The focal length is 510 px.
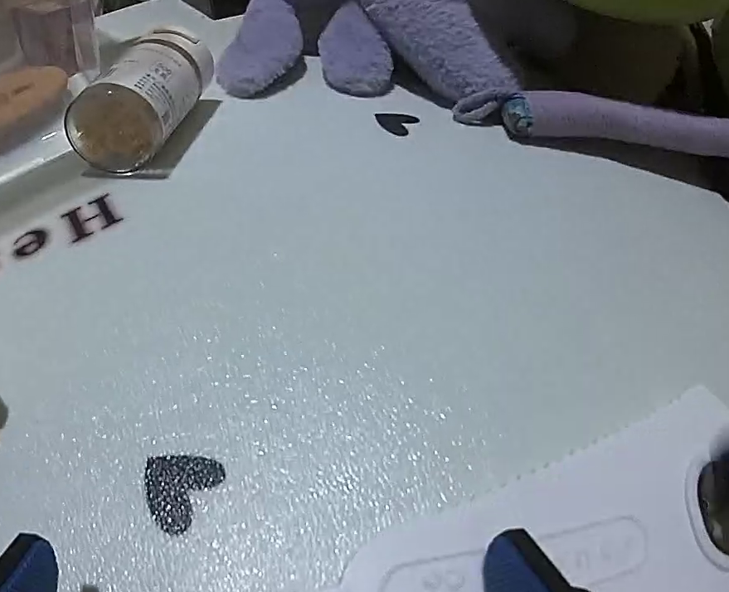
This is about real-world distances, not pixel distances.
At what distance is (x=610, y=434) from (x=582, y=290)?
64mm

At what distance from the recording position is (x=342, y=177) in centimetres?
22.9

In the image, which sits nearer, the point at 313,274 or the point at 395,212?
the point at 313,274

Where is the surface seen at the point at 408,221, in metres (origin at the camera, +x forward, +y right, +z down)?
(0.212, 0.019, -0.031)

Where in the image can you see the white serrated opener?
(561, 555)

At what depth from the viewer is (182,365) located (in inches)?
6.13

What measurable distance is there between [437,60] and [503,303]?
0.516ft

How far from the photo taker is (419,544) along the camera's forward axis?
121 mm

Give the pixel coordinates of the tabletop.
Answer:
[355,339]

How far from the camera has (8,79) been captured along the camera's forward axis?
0.887ft

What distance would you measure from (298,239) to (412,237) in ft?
0.150

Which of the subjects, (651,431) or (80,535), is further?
(651,431)

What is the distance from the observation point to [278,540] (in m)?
0.123

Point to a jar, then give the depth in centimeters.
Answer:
[139,101], 19.8 centimeters

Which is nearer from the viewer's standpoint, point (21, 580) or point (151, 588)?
point (21, 580)

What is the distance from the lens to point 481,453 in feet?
0.481

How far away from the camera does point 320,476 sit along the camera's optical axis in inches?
5.36

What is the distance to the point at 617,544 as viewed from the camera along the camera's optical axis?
0.126 m

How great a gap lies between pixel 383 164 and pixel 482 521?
167 millimetres

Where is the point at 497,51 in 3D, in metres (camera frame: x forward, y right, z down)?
(0.268, 0.082, -0.144)
